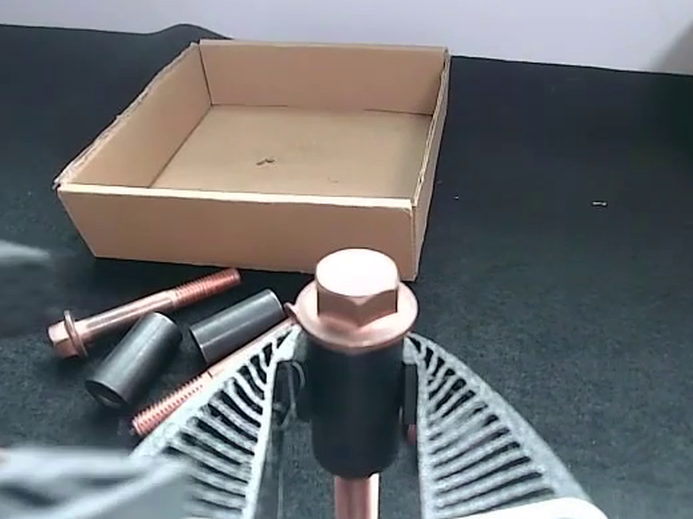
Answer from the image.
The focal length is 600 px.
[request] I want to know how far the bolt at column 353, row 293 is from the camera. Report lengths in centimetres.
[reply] Around 10.6 cm.
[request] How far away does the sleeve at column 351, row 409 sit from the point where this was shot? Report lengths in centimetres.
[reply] 11.8 cm from the camera.
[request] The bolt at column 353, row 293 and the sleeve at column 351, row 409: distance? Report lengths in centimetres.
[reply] ~2.6 cm
